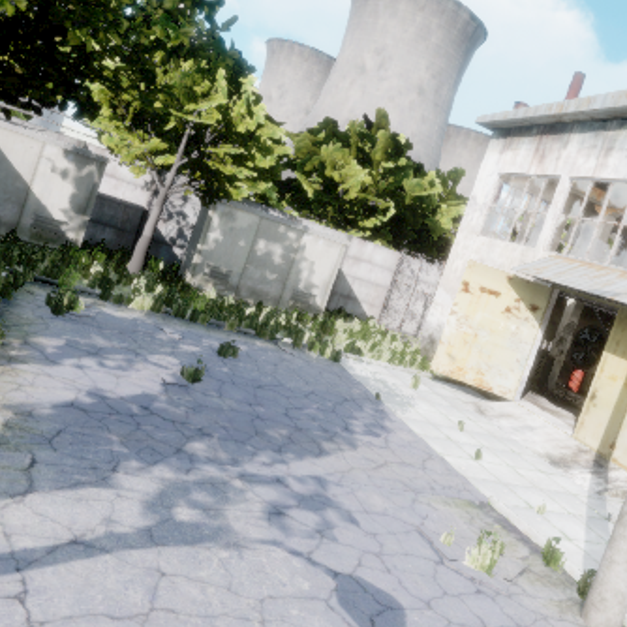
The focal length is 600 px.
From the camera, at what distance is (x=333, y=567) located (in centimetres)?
721

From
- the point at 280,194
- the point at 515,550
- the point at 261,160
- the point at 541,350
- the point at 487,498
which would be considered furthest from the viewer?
the point at 280,194

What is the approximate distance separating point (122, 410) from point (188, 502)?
266 cm

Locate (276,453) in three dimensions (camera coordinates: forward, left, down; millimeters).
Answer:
(10007, 528, 2213)

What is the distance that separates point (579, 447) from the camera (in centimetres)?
1583

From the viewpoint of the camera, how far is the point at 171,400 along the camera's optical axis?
35.6 ft

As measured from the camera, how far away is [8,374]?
980cm

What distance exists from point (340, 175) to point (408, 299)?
7157mm

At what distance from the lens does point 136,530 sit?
6814 mm

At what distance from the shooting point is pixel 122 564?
6.21 metres

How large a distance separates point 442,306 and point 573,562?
50.2 feet

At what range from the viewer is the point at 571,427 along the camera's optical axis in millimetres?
17997

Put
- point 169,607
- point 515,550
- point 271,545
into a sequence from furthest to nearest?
point 515,550 → point 271,545 → point 169,607

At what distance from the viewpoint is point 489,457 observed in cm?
1355

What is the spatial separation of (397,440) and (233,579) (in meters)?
6.68

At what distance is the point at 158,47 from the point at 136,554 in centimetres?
660

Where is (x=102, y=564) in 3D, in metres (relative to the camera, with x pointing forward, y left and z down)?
(6.12, 1.94, 2.33)

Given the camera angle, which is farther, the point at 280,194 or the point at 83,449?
the point at 280,194

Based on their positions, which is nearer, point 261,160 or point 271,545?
point 271,545

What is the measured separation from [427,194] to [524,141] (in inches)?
330

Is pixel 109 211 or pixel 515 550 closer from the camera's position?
pixel 515 550

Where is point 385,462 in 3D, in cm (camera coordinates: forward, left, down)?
(1113, -138, 269)

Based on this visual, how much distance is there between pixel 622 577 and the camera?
7.41 meters
